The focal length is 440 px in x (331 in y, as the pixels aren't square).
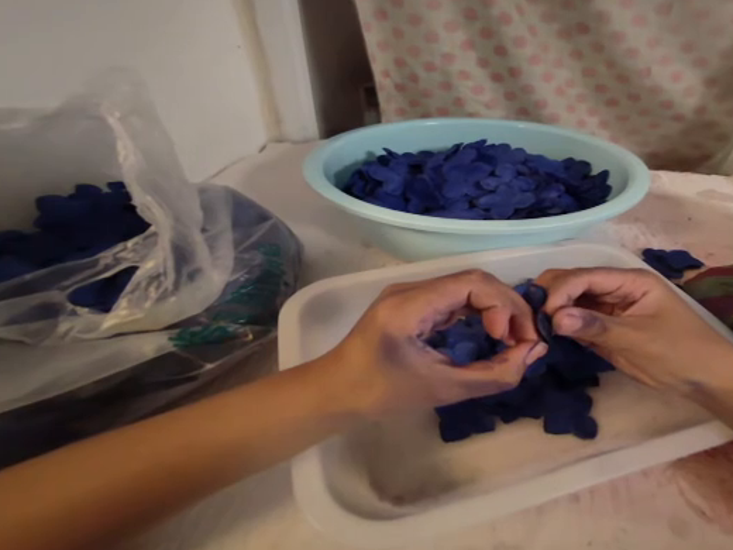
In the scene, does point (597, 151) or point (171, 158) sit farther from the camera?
point (597, 151)

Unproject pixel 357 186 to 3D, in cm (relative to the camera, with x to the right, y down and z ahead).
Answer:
(-0.9, -12.1, 45.9)

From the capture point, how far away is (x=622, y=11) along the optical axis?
0.535 m

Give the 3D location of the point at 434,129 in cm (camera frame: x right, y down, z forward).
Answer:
(7.6, -22.4, 48.3)

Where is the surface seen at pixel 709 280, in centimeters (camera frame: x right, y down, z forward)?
(28.2, 1.0, 32.0)

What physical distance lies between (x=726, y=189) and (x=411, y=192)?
52.1 cm

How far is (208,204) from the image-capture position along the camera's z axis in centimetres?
39.6

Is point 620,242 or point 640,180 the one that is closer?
point 640,180

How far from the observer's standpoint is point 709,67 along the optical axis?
0.571m

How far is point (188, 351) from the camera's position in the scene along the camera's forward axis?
0.314 m

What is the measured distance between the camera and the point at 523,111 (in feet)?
2.365

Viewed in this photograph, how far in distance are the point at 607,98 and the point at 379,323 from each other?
782 millimetres

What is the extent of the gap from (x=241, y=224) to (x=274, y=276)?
8.8cm

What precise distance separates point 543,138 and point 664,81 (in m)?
0.362

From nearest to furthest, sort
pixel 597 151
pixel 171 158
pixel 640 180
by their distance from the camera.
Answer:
pixel 171 158, pixel 640 180, pixel 597 151

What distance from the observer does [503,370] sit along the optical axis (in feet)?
0.633

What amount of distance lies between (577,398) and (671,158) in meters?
0.749

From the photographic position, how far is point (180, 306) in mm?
307

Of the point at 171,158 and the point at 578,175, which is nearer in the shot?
the point at 171,158

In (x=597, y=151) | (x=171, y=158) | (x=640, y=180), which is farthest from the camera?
(x=597, y=151)

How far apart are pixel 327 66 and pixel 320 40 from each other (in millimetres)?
61

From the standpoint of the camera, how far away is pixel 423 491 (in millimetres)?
280

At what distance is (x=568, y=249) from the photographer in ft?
1.168
